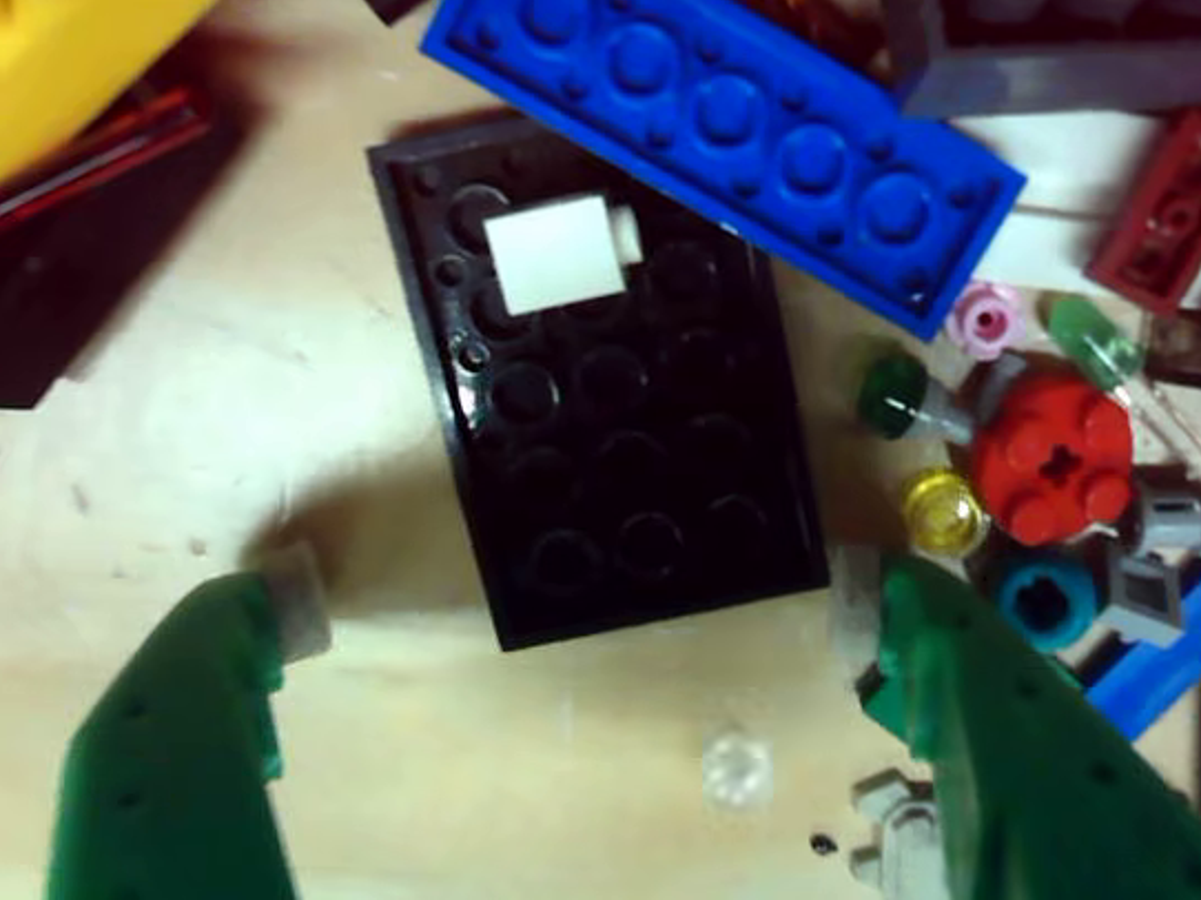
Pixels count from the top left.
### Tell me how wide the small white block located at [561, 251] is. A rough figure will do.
approx. 1 centimetre

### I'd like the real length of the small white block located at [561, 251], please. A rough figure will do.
approx. 2 centimetres

